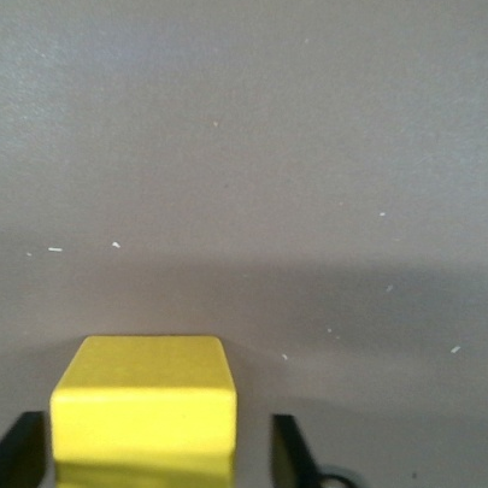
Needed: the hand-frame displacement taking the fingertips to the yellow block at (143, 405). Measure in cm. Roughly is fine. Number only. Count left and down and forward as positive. (0, -3, -4)
